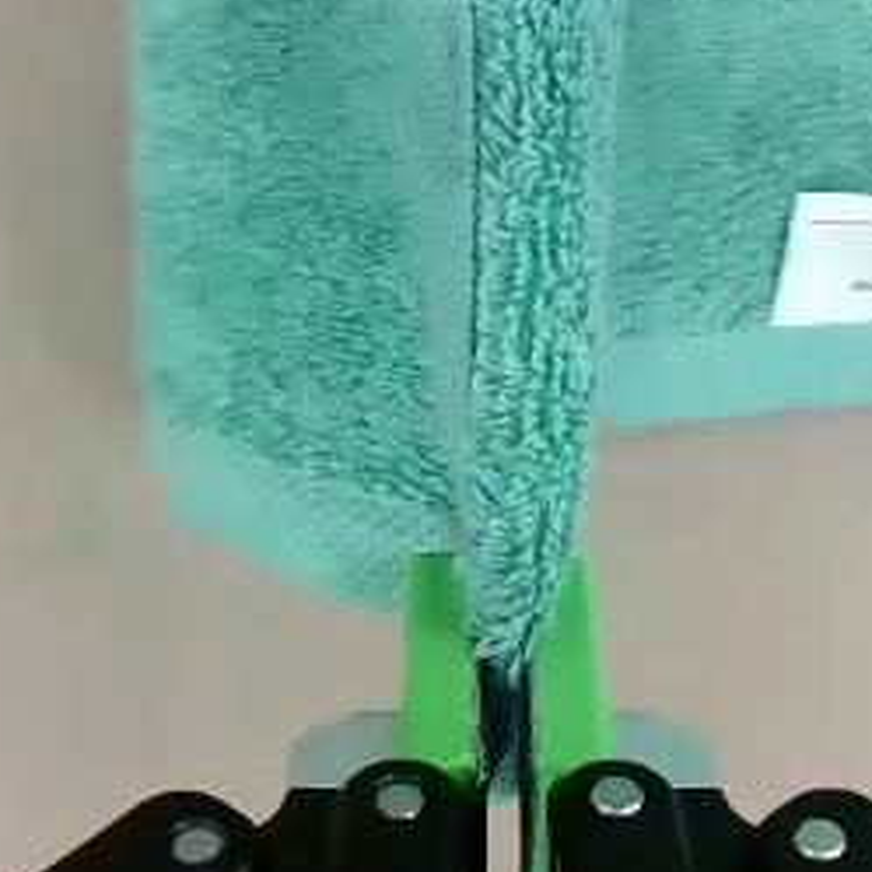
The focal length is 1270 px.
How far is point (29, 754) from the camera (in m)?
0.251
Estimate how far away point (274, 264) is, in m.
0.209
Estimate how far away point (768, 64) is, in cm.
23.5
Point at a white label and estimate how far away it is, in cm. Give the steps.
Position in the image: (866, 260)
Endpoints: (855, 322), (864, 196)
Span in the image = √((864 - 855)² + (322 - 196)²) = 126 px
Actual span ≈ 2.6 cm
Depth = focal length × actual span / span in the image = 1270 × 2.6 / 126 = 26.2 cm
